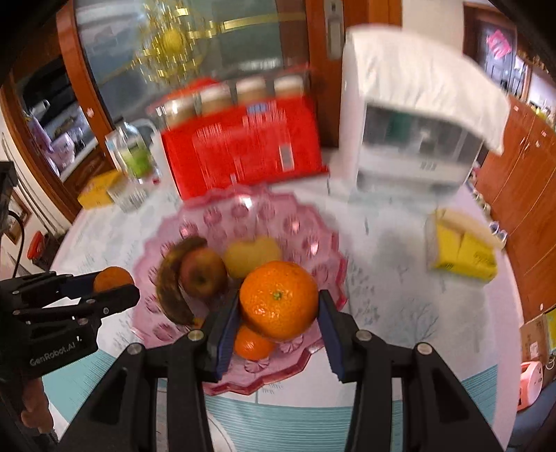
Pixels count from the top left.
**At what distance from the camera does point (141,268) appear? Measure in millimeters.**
Maybe 250 millimeters.

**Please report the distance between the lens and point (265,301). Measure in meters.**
It's about 0.103 meters away.

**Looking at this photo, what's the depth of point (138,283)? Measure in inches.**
Its depth is about 9.3 inches.

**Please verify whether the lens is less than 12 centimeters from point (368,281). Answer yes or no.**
No

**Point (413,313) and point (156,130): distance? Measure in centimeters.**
Approximately 58.7 centimeters.

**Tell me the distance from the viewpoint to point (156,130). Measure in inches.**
14.5 inches, roughly.

